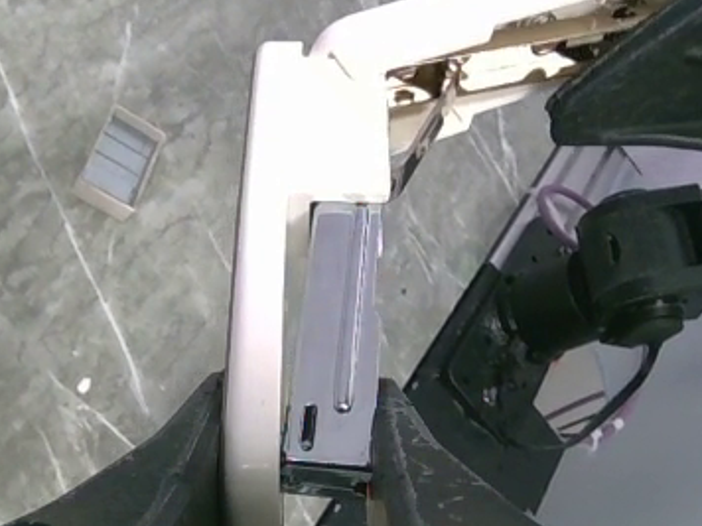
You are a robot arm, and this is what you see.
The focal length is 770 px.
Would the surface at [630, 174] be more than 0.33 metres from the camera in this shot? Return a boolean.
True

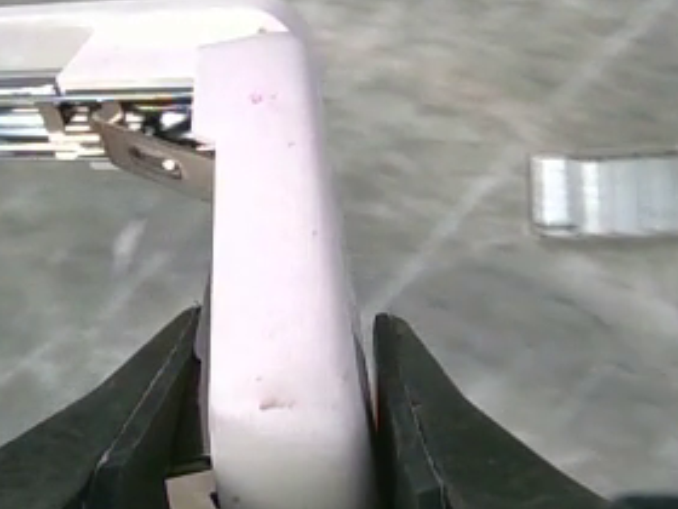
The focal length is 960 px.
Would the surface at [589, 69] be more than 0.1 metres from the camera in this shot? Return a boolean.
True

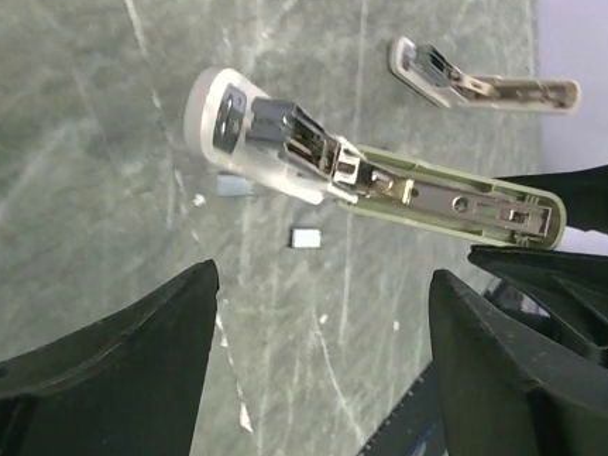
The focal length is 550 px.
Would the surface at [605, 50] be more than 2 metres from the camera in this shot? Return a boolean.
False

